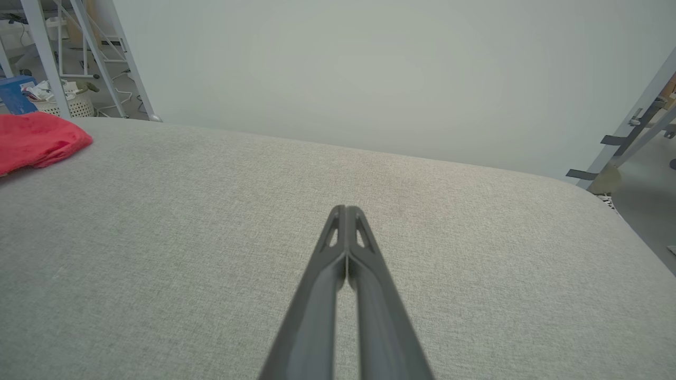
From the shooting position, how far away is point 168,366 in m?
0.18

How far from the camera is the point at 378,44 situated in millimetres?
526

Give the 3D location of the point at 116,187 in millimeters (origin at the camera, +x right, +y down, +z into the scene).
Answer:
(-279, -2, 322)

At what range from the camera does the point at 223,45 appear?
60.4 cm

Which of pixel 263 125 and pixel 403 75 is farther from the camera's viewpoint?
pixel 263 125

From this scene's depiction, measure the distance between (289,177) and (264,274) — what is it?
15.4 cm

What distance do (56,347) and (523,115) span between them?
29.85 inches

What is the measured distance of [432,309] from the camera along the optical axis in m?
0.22

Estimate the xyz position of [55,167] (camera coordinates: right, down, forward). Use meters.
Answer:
(-0.398, -0.030, 0.350)

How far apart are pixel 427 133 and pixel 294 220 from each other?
0.45 metres

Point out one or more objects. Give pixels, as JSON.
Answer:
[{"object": "garment", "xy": [36, 140]}]

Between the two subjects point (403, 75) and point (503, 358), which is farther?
point (403, 75)

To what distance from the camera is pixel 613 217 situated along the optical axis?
1.196 ft

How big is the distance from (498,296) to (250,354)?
8.70 inches

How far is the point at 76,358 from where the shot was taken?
0.597ft

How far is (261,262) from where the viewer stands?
0.819 ft

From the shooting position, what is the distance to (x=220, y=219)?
28.8 cm

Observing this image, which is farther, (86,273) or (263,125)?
(263,125)
